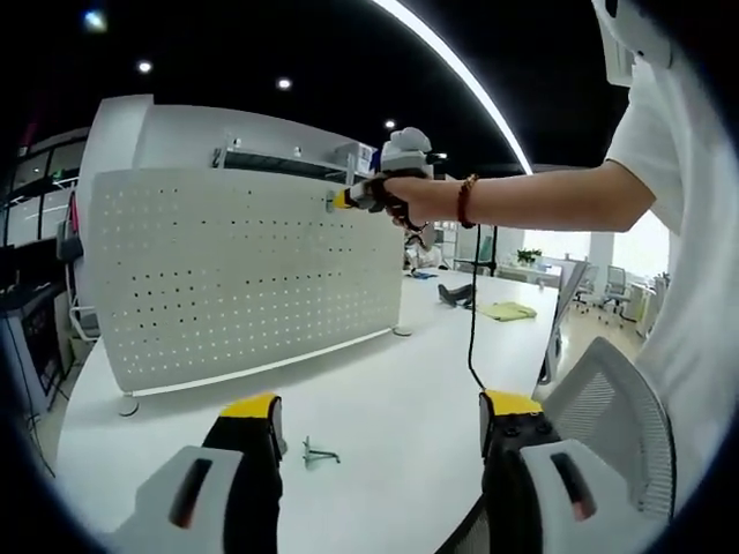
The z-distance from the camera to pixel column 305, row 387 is 15.5 inches.
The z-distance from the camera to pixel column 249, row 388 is 14.2 inches.
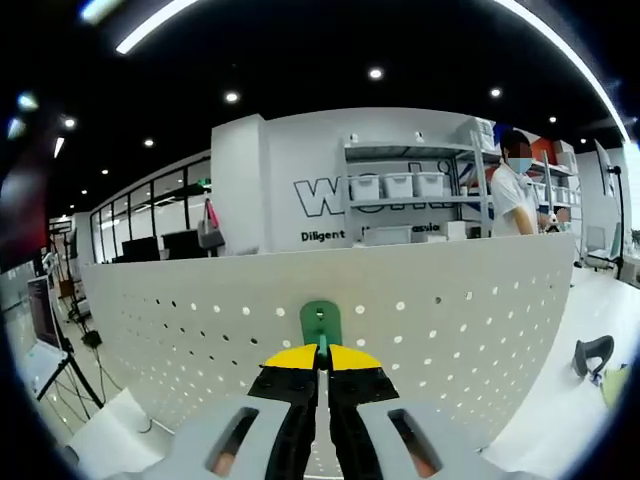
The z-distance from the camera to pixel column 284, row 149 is 97.9 inches.
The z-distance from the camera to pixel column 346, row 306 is 5.1 inches.
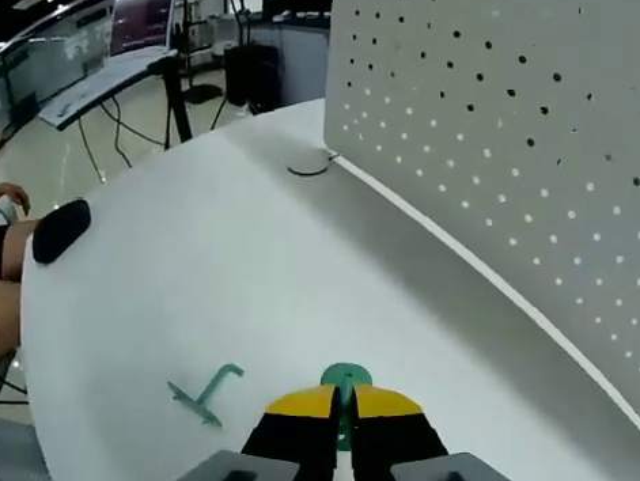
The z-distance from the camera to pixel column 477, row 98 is 6.5 inches.
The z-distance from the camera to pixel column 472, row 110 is 6.9 inches.
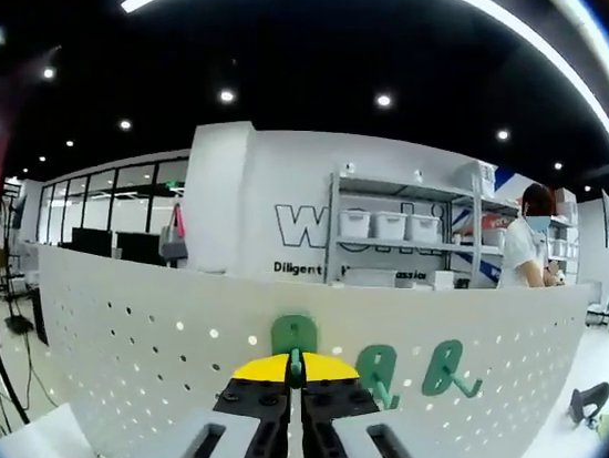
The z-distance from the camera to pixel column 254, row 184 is 104.9 inches.
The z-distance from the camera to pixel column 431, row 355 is 4.8 inches.
